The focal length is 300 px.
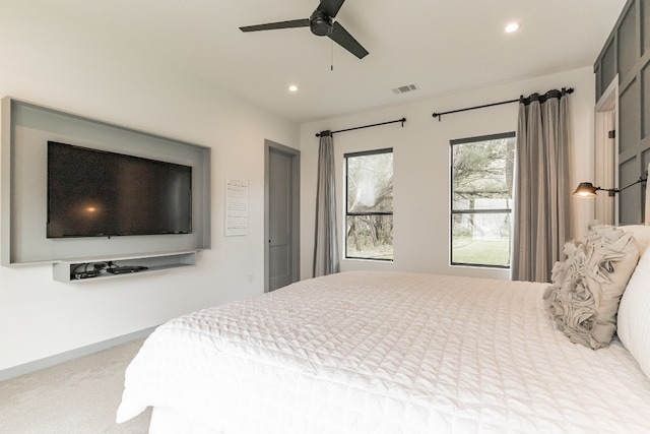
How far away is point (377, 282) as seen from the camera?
217cm

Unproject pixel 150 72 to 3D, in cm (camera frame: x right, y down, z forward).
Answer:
(-179, -149, 307)

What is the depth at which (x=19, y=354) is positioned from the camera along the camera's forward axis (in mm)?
2232

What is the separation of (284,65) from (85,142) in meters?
2.01

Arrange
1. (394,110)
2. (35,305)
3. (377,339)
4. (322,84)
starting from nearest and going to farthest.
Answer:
(377,339)
(35,305)
(322,84)
(394,110)

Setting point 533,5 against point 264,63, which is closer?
point 533,5

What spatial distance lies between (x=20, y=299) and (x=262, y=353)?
2.42m

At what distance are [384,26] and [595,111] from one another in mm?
2446

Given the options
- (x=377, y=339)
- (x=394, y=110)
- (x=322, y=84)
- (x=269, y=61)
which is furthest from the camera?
(x=394, y=110)

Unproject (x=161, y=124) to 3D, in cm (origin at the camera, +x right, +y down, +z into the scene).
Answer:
(-173, -98, 316)

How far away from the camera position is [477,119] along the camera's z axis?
3752 mm

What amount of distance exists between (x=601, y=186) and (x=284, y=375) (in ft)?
12.5

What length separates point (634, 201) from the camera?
230 cm

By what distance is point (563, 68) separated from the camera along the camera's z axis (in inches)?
127

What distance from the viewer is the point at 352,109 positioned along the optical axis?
4.48m

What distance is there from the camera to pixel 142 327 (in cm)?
298

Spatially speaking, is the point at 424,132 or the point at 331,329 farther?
the point at 424,132

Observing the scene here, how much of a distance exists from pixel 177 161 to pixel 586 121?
4.47 m

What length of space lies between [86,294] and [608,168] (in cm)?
511

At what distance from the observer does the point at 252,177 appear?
421 cm

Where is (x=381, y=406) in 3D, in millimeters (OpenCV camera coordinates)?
(145, 487, 769)

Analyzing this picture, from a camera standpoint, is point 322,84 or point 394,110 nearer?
point 322,84

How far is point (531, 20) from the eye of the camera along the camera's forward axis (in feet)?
8.18
